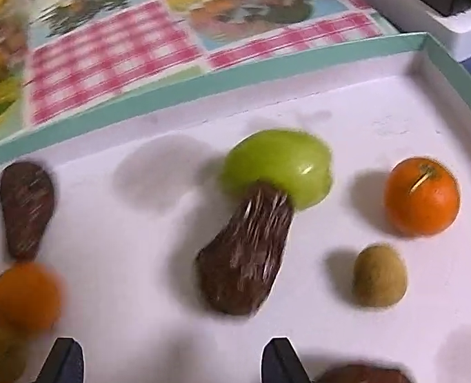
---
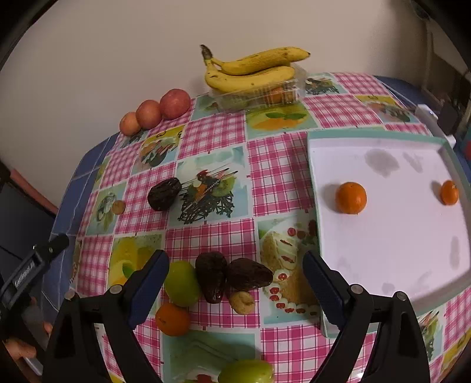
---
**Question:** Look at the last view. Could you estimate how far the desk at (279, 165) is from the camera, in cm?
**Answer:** 23.3cm

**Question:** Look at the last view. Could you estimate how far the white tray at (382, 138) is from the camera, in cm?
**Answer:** 18.1cm

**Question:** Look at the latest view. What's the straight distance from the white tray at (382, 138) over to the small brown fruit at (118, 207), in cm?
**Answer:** 43.4cm

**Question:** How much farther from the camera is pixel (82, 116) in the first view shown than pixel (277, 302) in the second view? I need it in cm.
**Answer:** 6.0cm

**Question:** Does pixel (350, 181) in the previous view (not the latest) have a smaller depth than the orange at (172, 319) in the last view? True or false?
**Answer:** false

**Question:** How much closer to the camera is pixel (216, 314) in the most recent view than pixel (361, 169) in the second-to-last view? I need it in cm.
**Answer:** 4.4cm

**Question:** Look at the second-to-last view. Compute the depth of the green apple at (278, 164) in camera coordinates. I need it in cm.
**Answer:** 17.6cm

